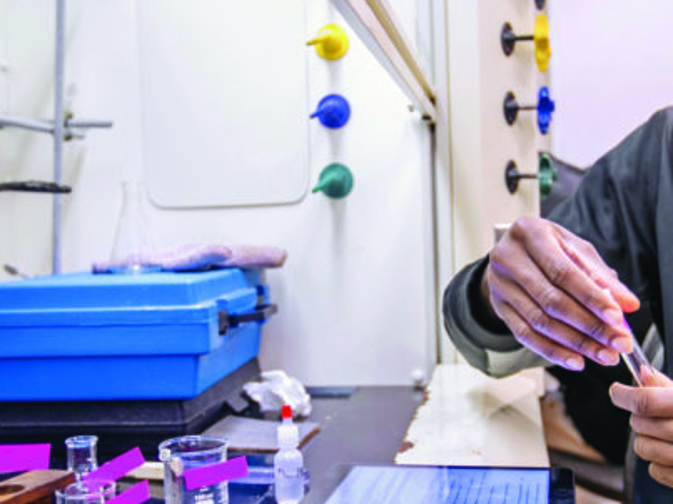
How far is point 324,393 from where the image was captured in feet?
4.71

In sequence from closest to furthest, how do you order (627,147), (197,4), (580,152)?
(627,147) < (197,4) < (580,152)

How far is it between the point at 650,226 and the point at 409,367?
0.61 m

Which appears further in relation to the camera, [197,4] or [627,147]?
[197,4]

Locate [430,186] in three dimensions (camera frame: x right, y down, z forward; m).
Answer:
(0.21, -0.15, 1.43)

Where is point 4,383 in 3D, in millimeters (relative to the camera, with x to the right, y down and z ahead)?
(-514, 206, 1117)

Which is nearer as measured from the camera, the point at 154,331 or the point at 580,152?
the point at 154,331

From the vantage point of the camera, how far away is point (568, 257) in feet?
2.55

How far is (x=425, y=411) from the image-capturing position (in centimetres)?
119

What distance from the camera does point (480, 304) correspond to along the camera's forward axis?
1.07m

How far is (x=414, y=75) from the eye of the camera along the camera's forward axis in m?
1.15

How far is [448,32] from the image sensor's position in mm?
1372

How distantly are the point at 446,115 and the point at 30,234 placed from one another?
3.33 ft

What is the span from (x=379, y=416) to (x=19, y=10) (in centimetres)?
126

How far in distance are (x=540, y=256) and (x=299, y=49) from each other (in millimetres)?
887

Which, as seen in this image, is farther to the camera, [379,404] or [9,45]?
[9,45]

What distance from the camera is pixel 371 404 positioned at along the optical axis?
1.32 meters

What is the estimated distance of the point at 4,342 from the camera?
1.10 meters

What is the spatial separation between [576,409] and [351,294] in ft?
1.93

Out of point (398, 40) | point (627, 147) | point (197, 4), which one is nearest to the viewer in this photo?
point (398, 40)

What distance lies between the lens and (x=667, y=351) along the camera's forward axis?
3.45 ft

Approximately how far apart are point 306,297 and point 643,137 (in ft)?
2.64

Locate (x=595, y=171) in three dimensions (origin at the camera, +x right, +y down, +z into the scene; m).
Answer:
(0.52, -0.16, 1.25)
